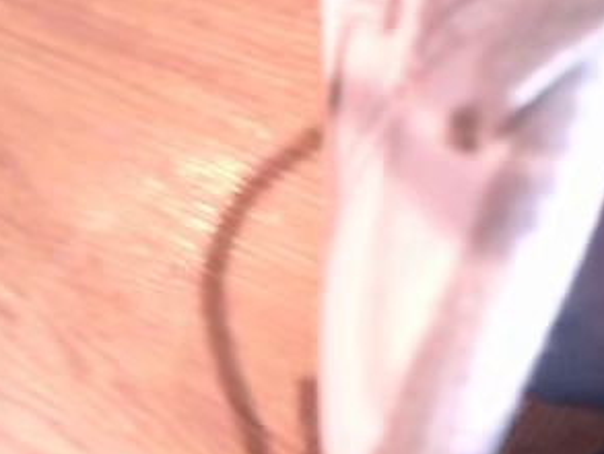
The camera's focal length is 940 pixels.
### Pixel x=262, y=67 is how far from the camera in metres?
Around 0.156 m

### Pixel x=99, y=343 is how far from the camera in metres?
Around 0.173 m

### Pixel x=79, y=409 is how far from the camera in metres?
Around 0.176 m

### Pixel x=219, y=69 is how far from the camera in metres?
Around 0.158 m

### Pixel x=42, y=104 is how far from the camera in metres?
Around 0.168 m

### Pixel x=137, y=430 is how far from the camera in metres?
Around 0.173 m

